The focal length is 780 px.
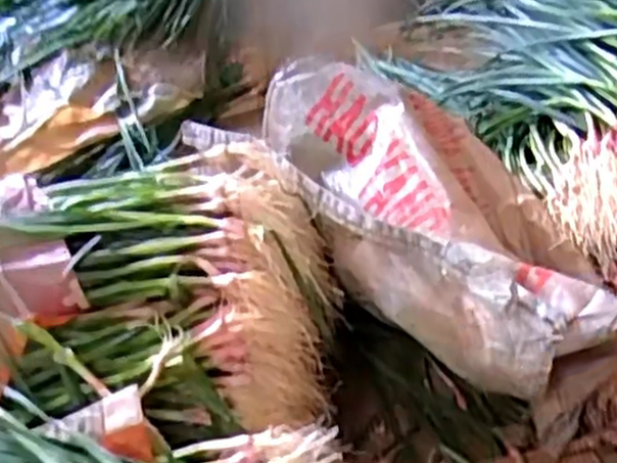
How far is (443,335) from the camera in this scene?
0.67 m

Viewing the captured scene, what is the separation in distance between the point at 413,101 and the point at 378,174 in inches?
3.42

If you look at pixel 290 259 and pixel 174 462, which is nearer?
pixel 174 462

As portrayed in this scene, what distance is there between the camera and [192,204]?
2.438ft

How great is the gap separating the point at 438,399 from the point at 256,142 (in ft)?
1.01

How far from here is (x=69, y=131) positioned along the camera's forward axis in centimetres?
145.8

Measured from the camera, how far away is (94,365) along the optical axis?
670mm

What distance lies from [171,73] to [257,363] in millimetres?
986

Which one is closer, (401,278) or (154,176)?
(401,278)

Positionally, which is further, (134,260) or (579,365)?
(134,260)

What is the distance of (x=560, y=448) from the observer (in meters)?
0.65

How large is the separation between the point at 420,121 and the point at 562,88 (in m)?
0.15

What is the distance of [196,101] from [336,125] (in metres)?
0.73

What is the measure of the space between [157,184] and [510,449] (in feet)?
1.35

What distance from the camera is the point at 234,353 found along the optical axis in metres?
0.67

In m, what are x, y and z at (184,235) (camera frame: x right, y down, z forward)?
(-0.108, 0.003, 0.727)

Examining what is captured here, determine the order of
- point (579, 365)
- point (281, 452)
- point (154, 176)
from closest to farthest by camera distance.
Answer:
point (281, 452), point (579, 365), point (154, 176)

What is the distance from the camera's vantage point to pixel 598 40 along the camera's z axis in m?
0.72

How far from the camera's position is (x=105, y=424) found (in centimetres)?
62.0

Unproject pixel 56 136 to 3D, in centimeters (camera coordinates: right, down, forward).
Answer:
(-43.2, -16.7, 145.6)

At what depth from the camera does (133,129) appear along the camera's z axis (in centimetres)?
143.6

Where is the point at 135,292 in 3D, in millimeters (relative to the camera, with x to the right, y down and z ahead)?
(-147, 53, 712)

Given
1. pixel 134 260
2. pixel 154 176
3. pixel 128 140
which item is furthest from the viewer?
pixel 128 140
